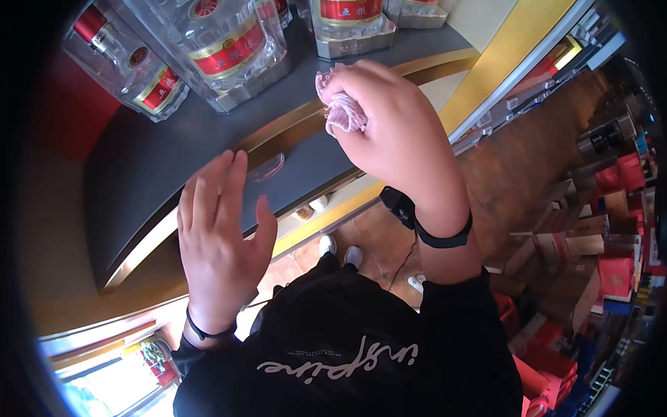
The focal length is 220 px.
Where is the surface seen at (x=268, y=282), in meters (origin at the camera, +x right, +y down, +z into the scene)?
(-0.482, 0.544, 1.496)

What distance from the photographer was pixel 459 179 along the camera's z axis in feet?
0.56

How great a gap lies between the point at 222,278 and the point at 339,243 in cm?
135.3

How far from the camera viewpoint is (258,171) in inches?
23.60

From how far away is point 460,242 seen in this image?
210 mm

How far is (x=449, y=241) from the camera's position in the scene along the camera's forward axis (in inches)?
8.41

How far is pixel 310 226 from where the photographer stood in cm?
97.9

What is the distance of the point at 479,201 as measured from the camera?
1485 millimetres

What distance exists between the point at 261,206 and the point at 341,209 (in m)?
0.80

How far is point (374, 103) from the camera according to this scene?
14.4 centimetres

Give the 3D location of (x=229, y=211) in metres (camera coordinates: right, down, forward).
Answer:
(-0.089, 0.003, 0.171)

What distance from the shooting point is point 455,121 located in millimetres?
383

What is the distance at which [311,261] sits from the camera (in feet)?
4.96

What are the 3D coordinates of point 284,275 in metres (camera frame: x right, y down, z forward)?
(-0.364, 0.495, 1.515)
